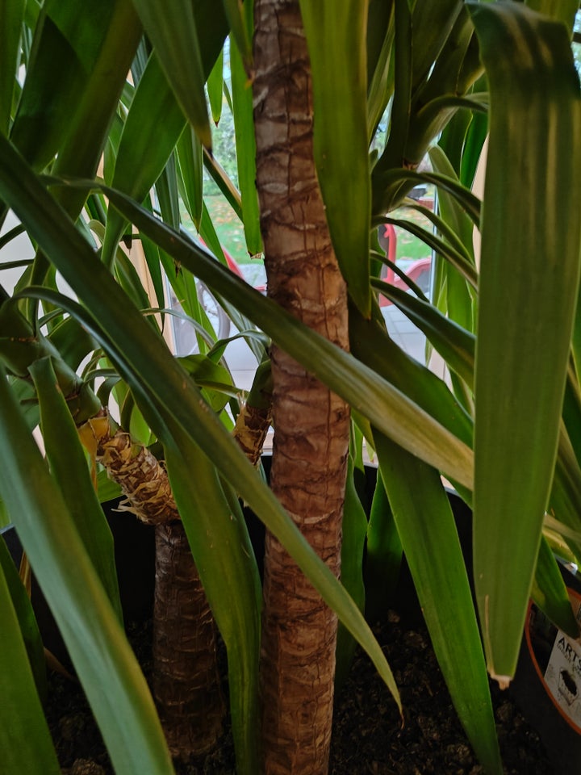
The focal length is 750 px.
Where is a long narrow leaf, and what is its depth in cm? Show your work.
Location: (76, 479)
Endpoints: (37, 362), (122, 622)
Span in pixels = √((122 - 37)² + (622 - 362)²) = 274 px
Physical span ≈ 20.0 cm
Distance from the camera = focal length × physical span / span in pixels = 750 × 20.0 / 274 = 54.7 cm
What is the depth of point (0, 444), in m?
0.442
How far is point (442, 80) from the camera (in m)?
0.549
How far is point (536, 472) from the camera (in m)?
0.387
